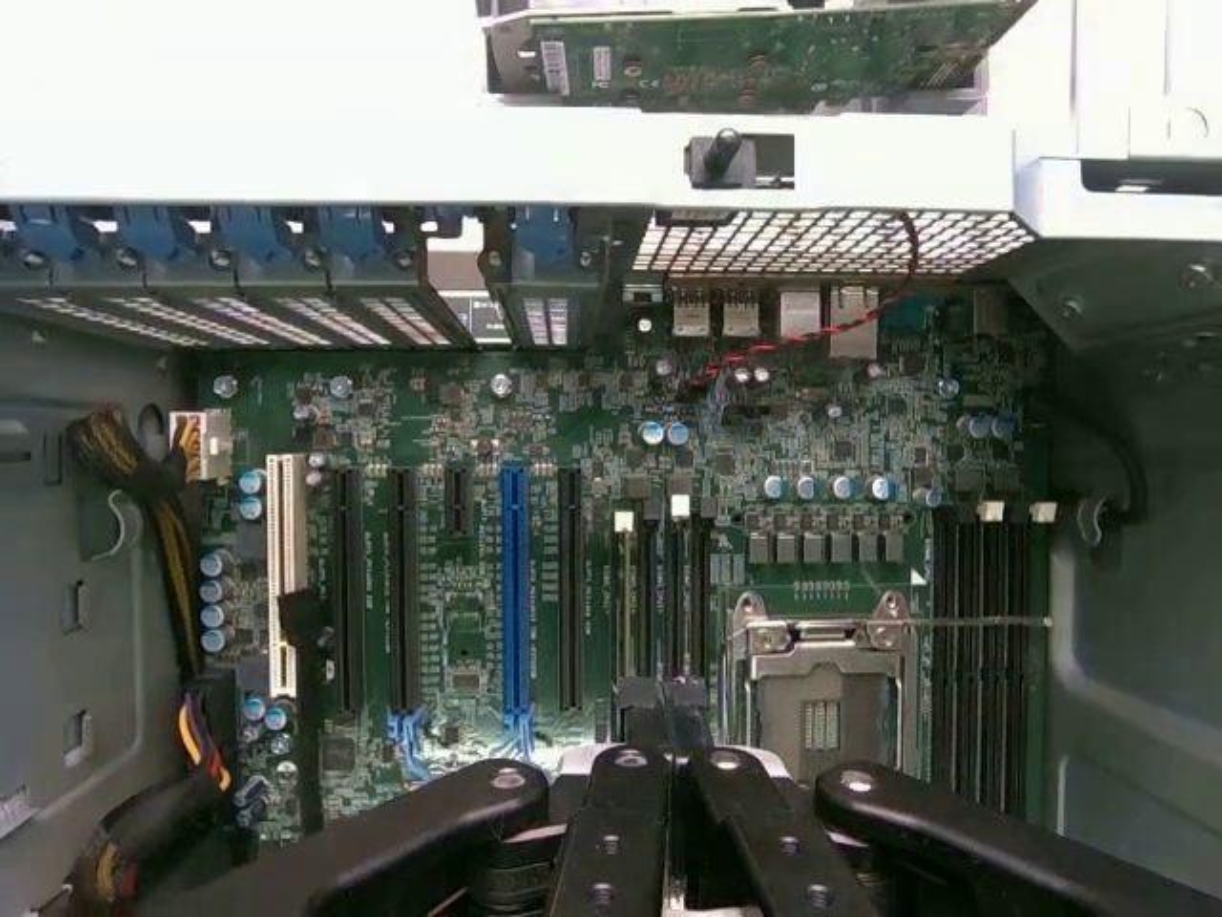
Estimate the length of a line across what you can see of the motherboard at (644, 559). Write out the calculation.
Actual size ≈ 31.4 cm
Opposite edges: (209, 578), (1040, 542)
Size in the image = √((1040 - 209)² + (578 - 542)²) = 832 px
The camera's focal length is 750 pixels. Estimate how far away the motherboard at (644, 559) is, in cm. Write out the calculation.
Distance = focal length · actual size / size in the image = 750 · 31.4 / 832 = 28.3 cm
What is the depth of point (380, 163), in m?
0.127
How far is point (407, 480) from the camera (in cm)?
26.9
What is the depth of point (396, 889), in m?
0.083
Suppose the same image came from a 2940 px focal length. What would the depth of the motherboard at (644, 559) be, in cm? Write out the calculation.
Distance = focal length · actual size / size in the image = 2940 · 31.4 / 832 = 111.0 cm
